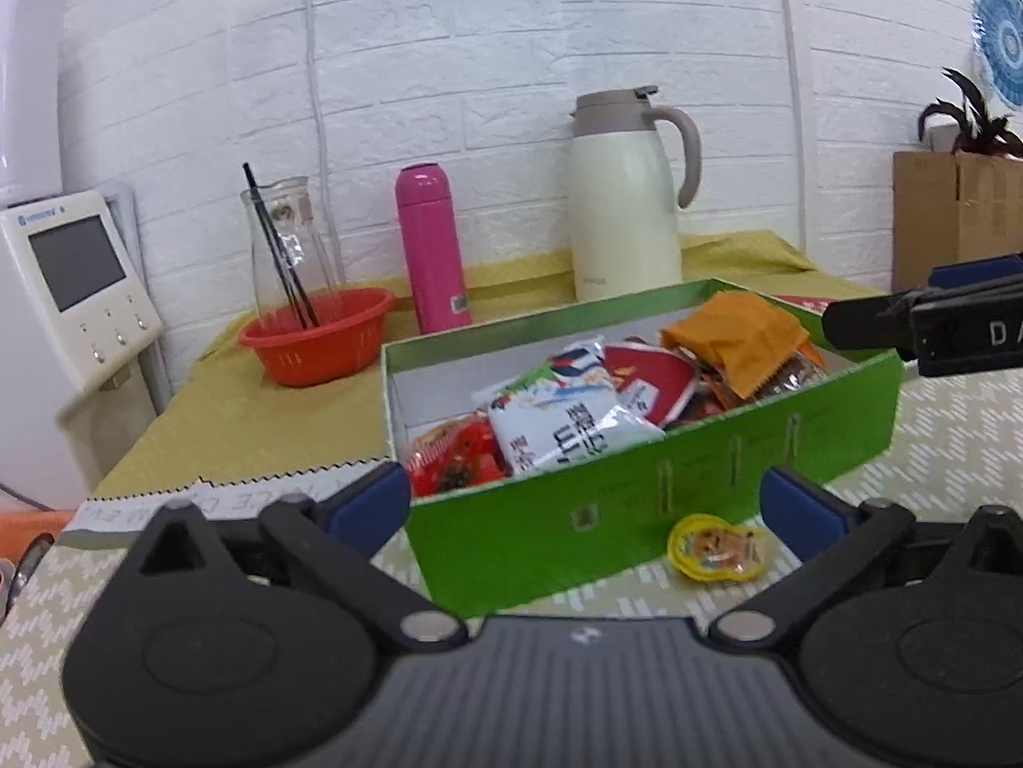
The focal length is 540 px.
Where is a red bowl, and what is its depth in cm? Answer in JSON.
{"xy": [317, 338], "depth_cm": 47.1}
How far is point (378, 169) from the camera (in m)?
0.608
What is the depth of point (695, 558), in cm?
22.2
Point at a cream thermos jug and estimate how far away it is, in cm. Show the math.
Location: (625, 204)
Edge pixels: (566, 193), (696, 193)
Span in the image = 696 - 566 = 130 px
Real span ≈ 14.9 cm
Depth = focal length × real span / span in the image = 540 × 14.9 / 130 = 61.9 cm
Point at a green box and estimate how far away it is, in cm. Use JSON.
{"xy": [719, 465], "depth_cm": 23.9}
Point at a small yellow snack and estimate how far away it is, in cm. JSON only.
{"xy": [716, 555], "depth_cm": 22.0}
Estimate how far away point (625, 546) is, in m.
0.233
